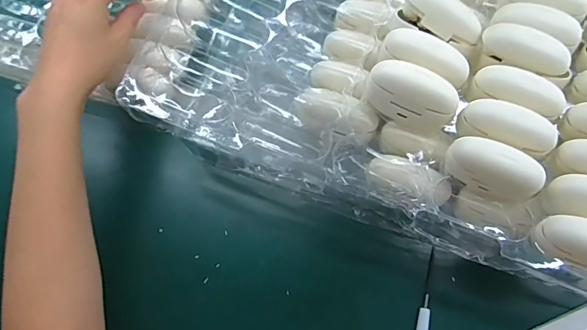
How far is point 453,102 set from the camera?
0.979ft

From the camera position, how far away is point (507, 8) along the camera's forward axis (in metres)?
0.329

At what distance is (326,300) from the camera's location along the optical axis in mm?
359

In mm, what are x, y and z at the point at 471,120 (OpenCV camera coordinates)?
(130, -32, 296)

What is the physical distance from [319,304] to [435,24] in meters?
0.249

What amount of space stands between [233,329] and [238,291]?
0.103 feet

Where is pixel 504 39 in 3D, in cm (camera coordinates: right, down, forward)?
(15.9, -9.3, 30.6)

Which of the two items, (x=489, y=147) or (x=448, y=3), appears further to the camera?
(x=448, y=3)

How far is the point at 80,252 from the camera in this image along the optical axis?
1.069ft

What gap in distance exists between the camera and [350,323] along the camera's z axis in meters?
0.350

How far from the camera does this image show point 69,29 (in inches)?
13.41

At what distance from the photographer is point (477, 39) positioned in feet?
1.047

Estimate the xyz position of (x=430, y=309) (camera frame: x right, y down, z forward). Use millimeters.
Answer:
(119, 125, 344)

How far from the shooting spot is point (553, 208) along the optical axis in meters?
0.279

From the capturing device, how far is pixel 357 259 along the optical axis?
0.366 metres

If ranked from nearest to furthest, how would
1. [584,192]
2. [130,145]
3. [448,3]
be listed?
[584,192] → [448,3] → [130,145]

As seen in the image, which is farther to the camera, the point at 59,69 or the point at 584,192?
the point at 59,69

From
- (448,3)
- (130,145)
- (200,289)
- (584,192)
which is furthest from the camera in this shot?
(130,145)

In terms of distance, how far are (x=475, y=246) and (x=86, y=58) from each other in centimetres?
33.0

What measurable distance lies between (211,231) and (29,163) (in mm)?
146

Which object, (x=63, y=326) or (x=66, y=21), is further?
(x=66, y=21)

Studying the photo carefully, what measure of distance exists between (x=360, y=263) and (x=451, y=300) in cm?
8.6

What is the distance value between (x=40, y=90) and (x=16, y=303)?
15.1 cm
